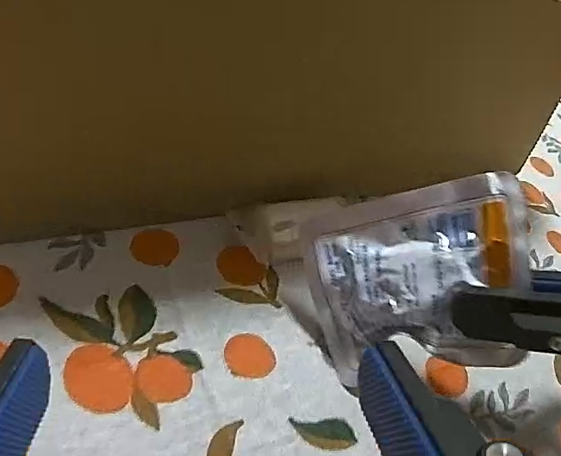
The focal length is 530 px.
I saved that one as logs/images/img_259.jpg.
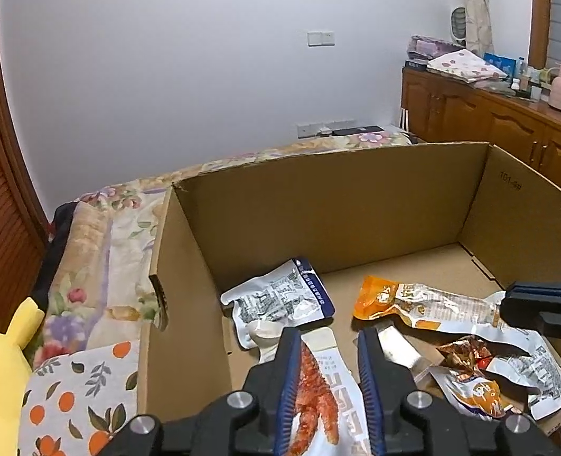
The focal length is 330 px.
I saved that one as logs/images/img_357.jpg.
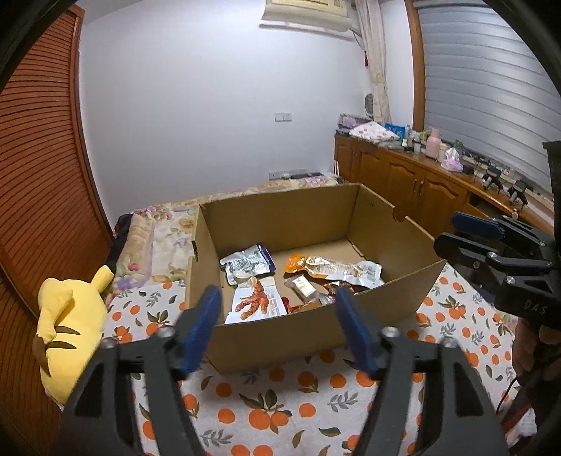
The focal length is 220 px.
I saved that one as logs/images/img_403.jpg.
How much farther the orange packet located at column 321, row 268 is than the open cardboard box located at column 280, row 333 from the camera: 0.174 m.
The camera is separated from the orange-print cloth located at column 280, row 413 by 0.177 m.
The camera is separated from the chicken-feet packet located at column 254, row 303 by 0.246 m.
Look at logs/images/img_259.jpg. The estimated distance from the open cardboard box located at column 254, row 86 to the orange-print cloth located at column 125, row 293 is 0.090 m.
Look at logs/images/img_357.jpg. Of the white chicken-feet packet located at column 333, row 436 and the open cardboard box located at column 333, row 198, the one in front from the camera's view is the white chicken-feet packet.
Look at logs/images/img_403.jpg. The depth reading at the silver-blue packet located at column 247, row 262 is 0.362 m.
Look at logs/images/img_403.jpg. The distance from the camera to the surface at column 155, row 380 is 0.045 m.
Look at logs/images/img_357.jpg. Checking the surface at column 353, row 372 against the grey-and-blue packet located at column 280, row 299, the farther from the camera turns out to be the grey-and-blue packet located at column 280, row 299.
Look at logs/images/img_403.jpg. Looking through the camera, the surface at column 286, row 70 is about 1.594 m away.
